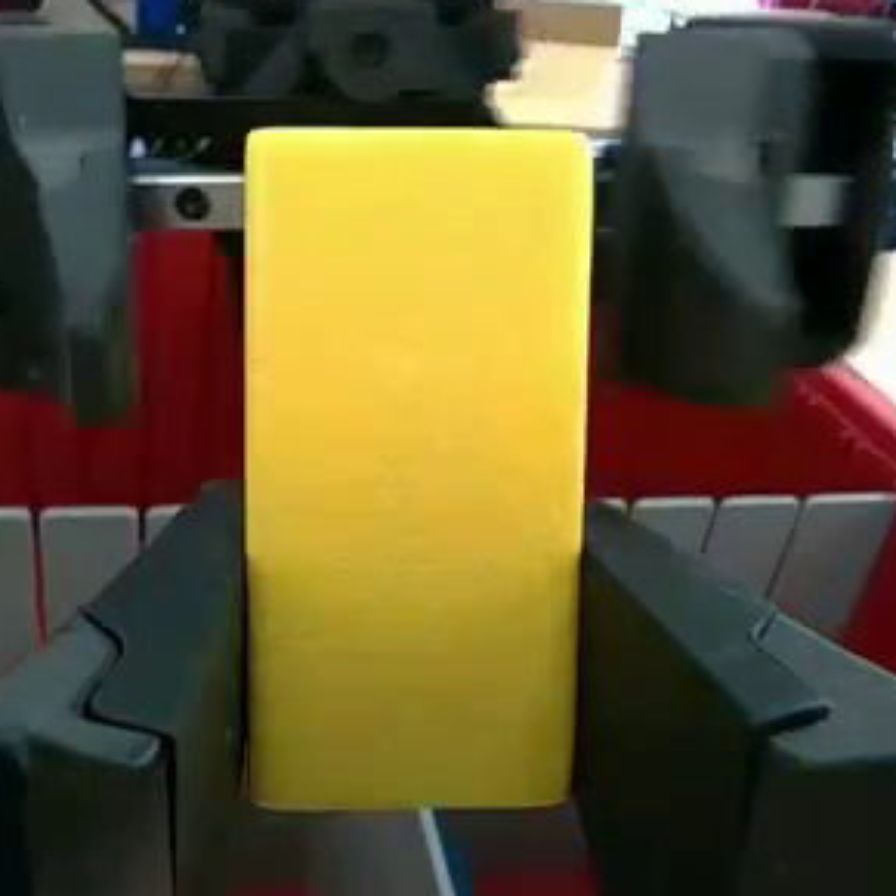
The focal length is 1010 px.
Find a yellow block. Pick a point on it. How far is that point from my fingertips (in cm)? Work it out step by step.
Where the fingertips would meet: at (413, 536), depth ~ 10.9 cm
Yellow block: at (418, 227), depth ~ 8.6 cm
Ahead = object depth - fingertip depth = 8.6 - 10.9 = -2.3 cm
Right of the fingertips ~ -0.2 cm
Down from the fingertips ~ -3.0 cm
Distance = sqrt(ahead**2 + right**2 + down**2) = sqrt((-2.3)**2 + (-0.2)**2 + (-3.0)**2) = 3.8 cm
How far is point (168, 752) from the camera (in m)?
0.062
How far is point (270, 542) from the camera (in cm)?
8.7
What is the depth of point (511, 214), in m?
0.086
